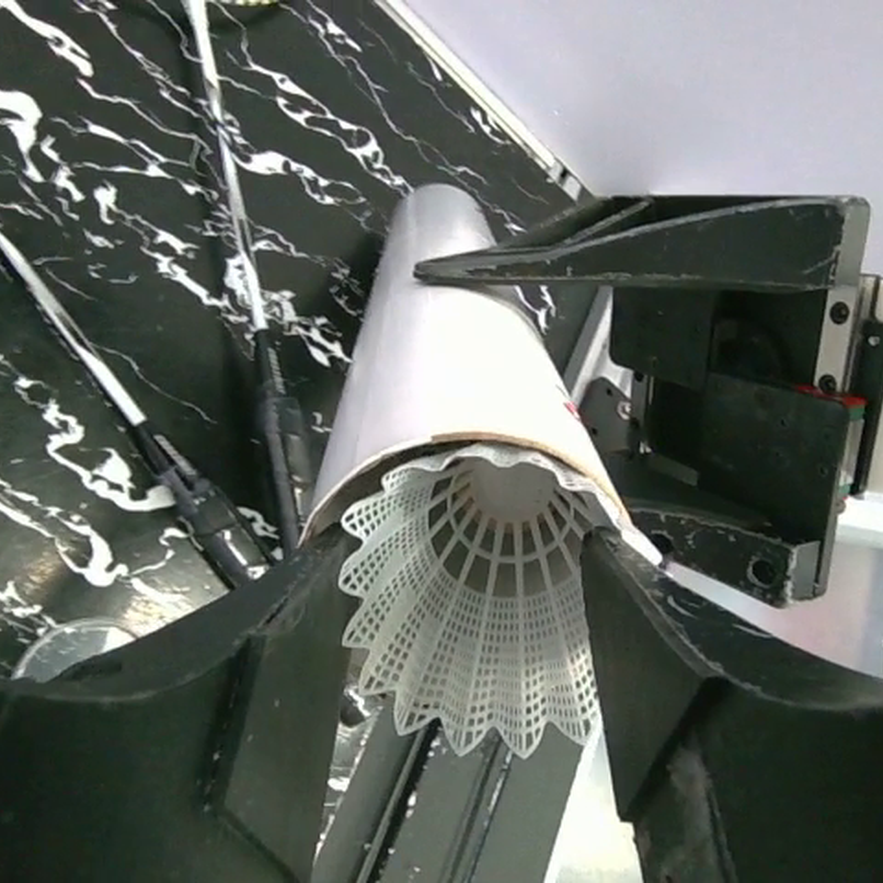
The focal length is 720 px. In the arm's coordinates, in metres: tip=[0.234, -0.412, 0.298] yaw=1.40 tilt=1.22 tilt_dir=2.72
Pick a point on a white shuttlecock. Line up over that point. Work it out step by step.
White shuttlecock: at (473, 633)
Spot straight below the gripper: (422, 550)
Gap right in the image ≈ 0.013 m
Gap up in the image ≈ -0.018 m
Image right, in the arm's axes = (cos(yaw), sin(yaw)) = (cos(1.40), sin(1.40)) = (0.170, 0.985)
Image up, in the arm's axes = (-sin(yaw), cos(yaw)) = (-0.985, 0.170)
Move = gap right × image right + gap up × image up = 0.013 × (0.170, 0.985) + (-0.018) × (-0.985, 0.170) = (0.020, 0.010) m
New position = tip + move = (0.234, -0.412) + (0.020, 0.010) = (0.254, -0.402) m
Distance to move = √(0.020² + 0.010²) = 0.022 m
Lined up before the move (within 0.02 m)? 0.022 ≥ 0.02, so no
